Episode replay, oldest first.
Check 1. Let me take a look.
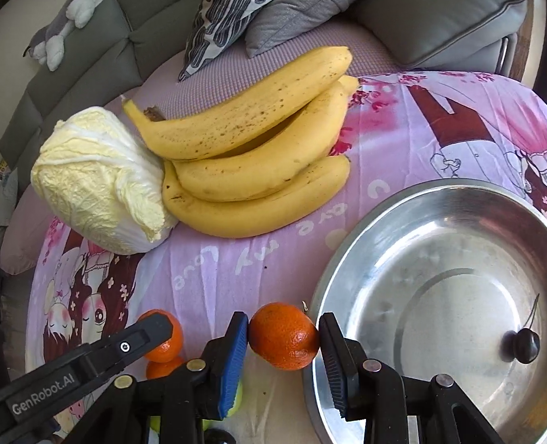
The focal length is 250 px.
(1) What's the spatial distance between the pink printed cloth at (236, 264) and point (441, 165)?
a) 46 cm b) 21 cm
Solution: b)
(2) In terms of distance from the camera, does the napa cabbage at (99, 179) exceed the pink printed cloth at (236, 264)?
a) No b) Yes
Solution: a)
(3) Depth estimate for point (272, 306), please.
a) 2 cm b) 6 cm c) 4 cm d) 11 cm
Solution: d)
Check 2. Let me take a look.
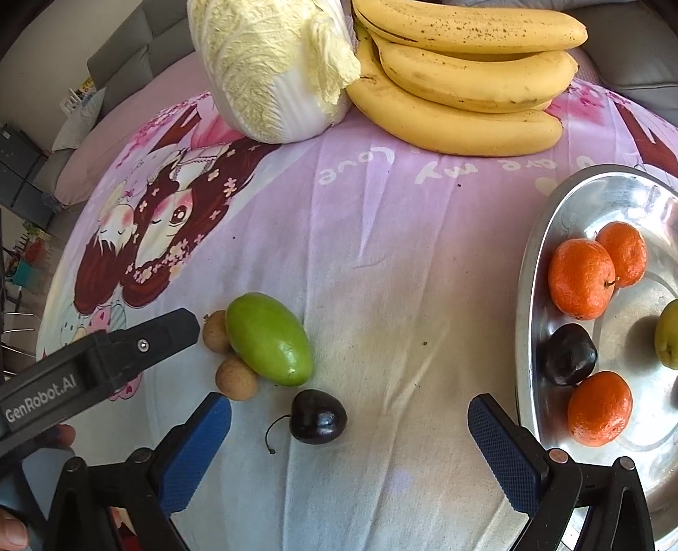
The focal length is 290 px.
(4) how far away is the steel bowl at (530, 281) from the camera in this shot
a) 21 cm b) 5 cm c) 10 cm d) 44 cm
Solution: c)
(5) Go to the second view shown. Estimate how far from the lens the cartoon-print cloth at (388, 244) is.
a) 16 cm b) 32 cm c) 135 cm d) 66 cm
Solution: a)
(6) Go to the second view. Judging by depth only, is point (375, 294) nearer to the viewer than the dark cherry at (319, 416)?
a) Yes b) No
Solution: b)
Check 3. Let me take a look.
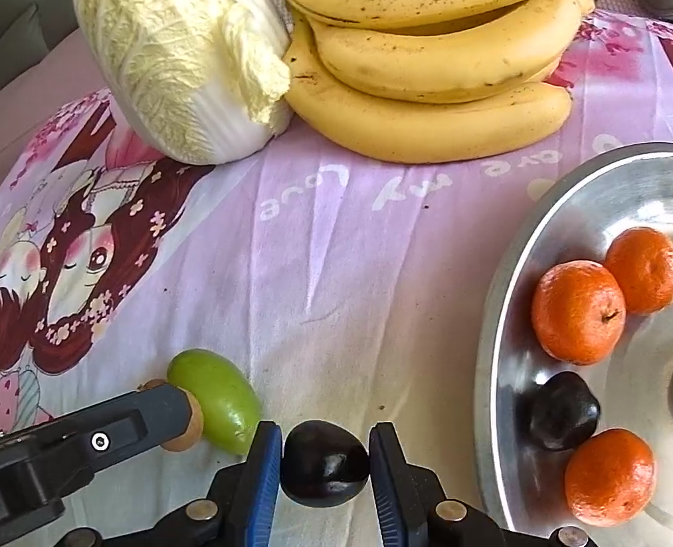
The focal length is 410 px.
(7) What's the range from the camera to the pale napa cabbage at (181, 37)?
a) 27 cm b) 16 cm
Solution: b)
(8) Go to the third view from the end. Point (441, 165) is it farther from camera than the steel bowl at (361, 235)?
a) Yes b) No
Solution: a)
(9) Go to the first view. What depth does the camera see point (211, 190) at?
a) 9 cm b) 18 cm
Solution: b)
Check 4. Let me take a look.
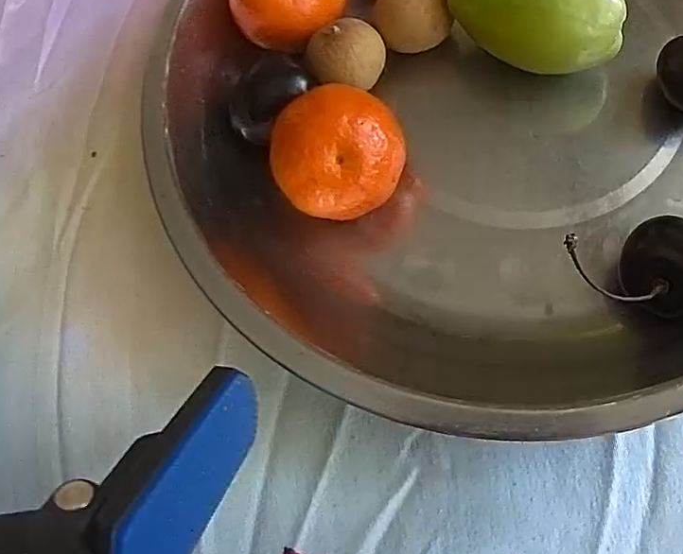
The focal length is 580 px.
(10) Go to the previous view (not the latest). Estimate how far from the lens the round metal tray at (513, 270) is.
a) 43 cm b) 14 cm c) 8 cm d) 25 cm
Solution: b)
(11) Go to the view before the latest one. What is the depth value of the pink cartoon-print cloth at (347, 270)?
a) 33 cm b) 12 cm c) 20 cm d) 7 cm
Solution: c)
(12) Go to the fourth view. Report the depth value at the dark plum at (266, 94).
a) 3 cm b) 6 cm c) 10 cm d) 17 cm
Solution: d)
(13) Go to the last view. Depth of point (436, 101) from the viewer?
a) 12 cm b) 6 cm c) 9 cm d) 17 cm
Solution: d)
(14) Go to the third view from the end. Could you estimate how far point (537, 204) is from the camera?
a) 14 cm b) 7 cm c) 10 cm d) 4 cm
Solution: a)
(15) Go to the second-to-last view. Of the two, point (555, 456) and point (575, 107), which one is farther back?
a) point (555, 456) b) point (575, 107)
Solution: b)
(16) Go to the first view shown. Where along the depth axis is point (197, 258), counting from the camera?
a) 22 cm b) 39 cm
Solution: a)
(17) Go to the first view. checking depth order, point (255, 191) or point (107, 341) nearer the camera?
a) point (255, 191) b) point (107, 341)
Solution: b)
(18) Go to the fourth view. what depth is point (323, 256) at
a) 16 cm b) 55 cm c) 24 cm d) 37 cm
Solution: a)
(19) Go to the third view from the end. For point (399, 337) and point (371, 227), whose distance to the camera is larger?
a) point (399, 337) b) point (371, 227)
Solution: b)
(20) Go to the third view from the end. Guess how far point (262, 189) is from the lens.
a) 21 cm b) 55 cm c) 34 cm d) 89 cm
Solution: a)
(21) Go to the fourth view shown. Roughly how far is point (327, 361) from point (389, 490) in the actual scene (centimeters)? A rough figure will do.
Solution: 4 cm
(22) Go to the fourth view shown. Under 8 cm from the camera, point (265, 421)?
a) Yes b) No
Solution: b)
